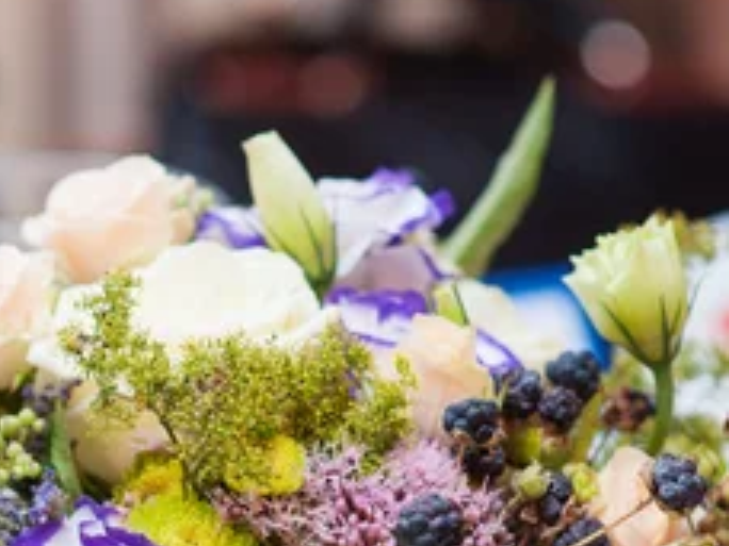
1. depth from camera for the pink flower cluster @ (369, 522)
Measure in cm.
75.6
